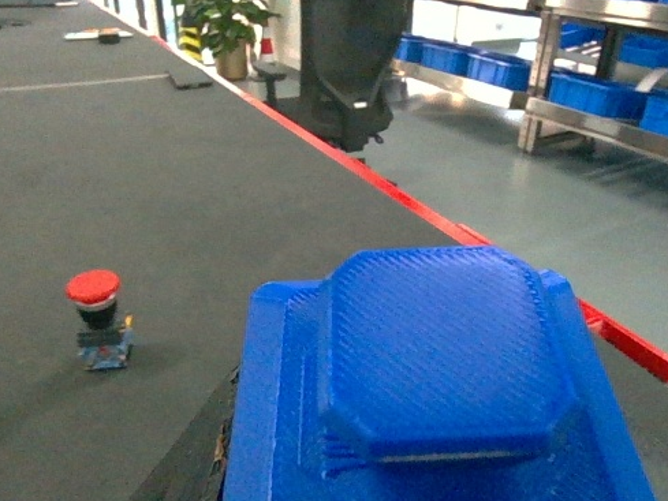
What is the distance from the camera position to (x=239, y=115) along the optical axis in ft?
3.651

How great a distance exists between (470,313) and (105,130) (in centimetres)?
106.3

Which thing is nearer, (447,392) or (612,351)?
(447,392)

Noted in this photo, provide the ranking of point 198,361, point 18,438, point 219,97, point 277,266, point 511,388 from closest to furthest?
point 511,388 → point 18,438 → point 198,361 → point 277,266 → point 219,97

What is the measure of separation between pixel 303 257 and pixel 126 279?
0.190m

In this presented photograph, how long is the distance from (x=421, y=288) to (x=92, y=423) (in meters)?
0.405

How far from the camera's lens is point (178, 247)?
2.134ft

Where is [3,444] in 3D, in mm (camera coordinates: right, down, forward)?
(-229, 135, 393)

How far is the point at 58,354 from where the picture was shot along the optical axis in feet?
1.559

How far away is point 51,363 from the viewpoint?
0.465 m

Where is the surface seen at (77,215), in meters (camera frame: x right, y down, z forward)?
(-0.330, -0.046, 0.723)

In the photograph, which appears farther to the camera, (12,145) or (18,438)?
(12,145)

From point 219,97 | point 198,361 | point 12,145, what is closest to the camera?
point 198,361

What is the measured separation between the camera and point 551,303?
7.1 cm

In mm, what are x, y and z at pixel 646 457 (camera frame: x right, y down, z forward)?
(39, 26, 67)

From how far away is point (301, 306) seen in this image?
0.257 ft

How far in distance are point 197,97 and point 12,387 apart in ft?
2.943

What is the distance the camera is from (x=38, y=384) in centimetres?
44.4

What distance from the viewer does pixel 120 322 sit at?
1.470 ft

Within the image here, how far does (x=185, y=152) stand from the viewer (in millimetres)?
933

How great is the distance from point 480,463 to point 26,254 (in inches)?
26.44

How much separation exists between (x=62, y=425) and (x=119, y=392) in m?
0.045

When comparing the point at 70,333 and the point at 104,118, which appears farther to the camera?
the point at 104,118
